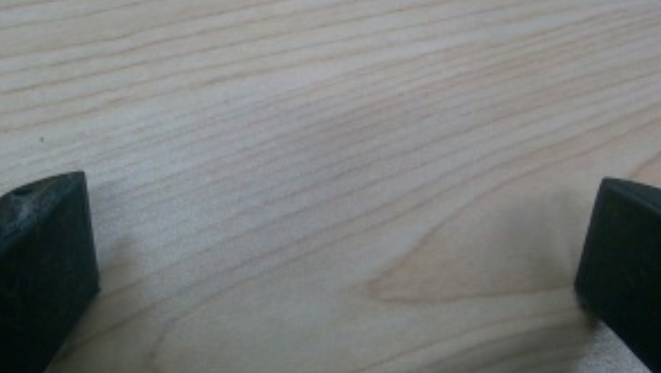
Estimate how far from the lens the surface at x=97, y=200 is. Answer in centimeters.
10.1
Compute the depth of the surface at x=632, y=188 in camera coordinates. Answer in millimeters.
80
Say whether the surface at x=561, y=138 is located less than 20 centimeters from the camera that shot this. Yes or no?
Yes.
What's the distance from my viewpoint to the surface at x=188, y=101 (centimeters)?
11.3
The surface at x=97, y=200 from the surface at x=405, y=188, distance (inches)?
2.6
